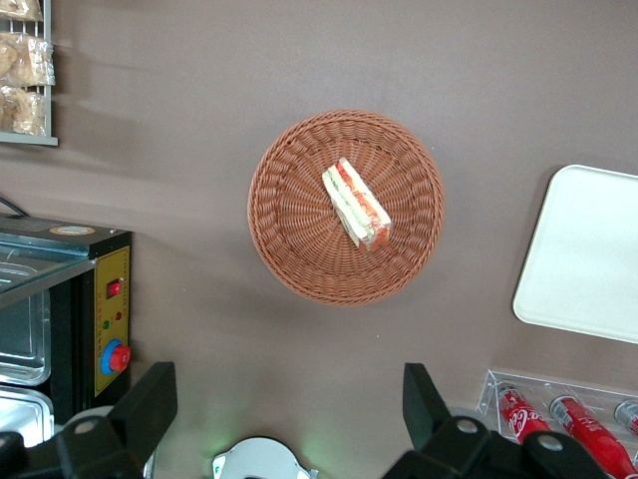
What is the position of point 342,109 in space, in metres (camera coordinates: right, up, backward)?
(0.029, 0.192, -0.549)

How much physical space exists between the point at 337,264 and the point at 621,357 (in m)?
0.52

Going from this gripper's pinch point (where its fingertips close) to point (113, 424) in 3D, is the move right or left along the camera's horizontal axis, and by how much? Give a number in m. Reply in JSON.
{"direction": "left", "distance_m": 0.049}

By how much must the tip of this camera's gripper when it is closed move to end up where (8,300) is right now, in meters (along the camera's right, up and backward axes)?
(-0.315, -0.006, -0.239)

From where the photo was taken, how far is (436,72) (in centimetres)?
58.0

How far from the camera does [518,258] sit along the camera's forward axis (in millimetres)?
635

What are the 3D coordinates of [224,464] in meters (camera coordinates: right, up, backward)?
(-0.176, -0.398, -0.696)

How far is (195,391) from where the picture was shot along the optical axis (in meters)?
0.72

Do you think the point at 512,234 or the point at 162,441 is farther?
the point at 162,441

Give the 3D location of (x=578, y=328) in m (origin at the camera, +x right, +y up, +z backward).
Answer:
(0.434, -0.142, -0.648)

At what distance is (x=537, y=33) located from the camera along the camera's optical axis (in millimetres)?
561

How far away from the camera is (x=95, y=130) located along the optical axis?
62.7 cm

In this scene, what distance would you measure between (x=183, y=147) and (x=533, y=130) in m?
0.55

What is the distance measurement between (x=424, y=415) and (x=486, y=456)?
0.02 meters

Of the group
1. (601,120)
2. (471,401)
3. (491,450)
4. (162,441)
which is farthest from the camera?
(162,441)

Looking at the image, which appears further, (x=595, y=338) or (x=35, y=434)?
(x=595, y=338)

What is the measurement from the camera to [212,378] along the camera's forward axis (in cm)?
71.4

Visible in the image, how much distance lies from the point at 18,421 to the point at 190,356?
10.60 inches

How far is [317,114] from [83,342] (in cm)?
49.0

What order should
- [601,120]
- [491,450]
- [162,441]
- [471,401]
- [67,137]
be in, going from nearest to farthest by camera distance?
1. [491,450]
2. [601,120]
3. [67,137]
4. [471,401]
5. [162,441]

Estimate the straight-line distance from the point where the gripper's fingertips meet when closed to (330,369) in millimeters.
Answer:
562

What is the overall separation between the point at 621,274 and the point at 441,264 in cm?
29.1

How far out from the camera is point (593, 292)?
63.5cm

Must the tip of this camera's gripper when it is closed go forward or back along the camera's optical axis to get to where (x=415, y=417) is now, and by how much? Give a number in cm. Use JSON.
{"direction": "back", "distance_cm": 3.5}

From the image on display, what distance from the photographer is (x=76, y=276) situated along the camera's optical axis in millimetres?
533

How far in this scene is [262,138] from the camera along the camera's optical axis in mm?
616

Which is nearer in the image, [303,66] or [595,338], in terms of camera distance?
[303,66]
